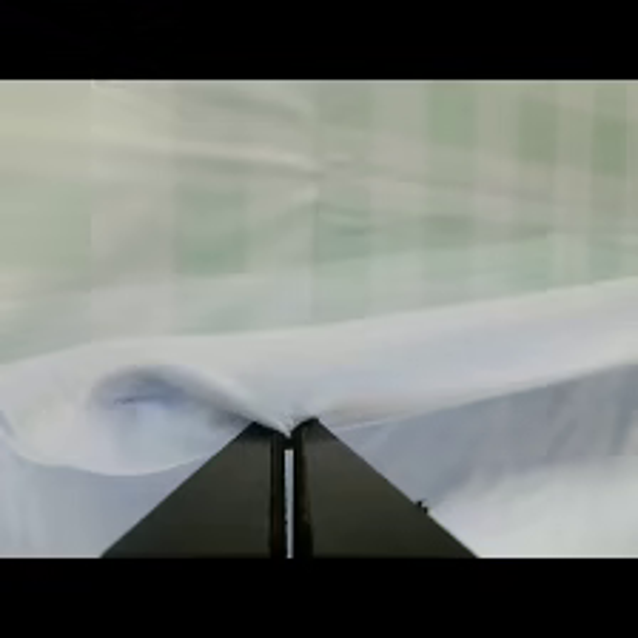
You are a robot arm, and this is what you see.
The nearer to the camera, of the surface at <294, 331> and the surface at <27, 220>, is the surface at <27, 220>.
The distance from the camera to the surface at <146, 152> is 12.1in.
The distance between the lens and the surface at <81, 516> is 11.6in.
In the real scene, the surface at <81, 516> and the surface at <98, 482> are separated by 0.6in, point to point.
The surface at <206, 206> appears at a camera distance of 12.7in.
Relative to the camera, the surface at <98, 482> sits at a depth of 11.8in.
